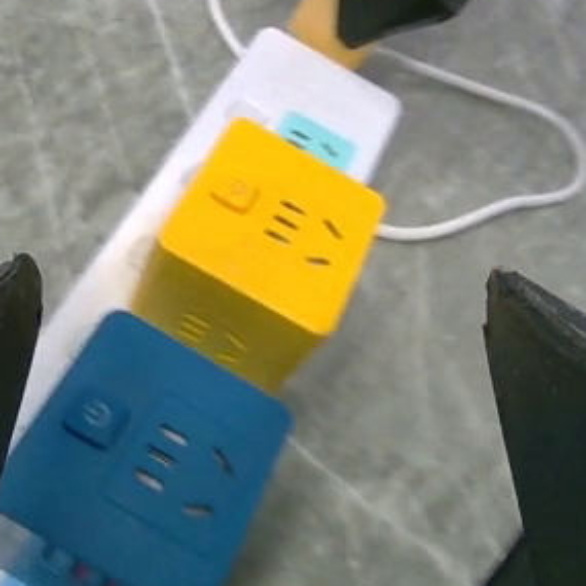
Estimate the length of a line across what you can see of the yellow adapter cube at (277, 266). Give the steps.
True size ~ 5.8 cm
Endpoints: (176, 208), (345, 306)
Apparent size = sqrt((345 - 176)**2 + (306 - 208)**2) = 195 px
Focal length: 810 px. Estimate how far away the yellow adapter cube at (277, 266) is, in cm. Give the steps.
Depth = focal length * true size / apparent size = 810 * 5.8 / 195 = 24.1 cm
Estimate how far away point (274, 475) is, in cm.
30.0
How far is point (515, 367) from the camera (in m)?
0.129
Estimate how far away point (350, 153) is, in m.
0.358
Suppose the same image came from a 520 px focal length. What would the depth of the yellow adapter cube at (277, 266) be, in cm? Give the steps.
Depth = focal length * true size / apparent size = 520 * 5.8 / 195 = 15.5 cm
